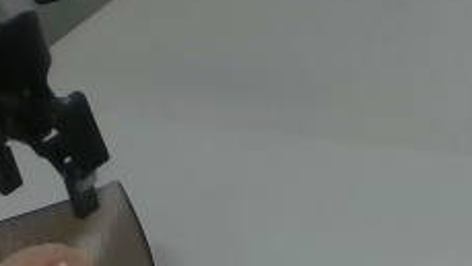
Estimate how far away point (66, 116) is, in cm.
90.7
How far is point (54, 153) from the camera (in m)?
0.937
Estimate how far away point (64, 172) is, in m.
0.940
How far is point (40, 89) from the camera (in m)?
0.923
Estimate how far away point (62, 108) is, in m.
0.907
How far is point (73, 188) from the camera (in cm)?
95.2
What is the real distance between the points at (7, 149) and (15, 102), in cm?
9.1
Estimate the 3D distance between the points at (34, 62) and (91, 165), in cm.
8.6
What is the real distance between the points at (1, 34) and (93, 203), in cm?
15.0
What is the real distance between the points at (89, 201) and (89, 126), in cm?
6.5
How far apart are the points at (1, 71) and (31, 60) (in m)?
0.025
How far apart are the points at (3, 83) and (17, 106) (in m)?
0.032
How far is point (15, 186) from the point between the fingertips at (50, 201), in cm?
4.4
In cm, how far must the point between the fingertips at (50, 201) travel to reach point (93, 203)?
5.6
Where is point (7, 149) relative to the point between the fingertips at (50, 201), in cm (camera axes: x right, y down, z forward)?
-3.7, -4.2, 1.2
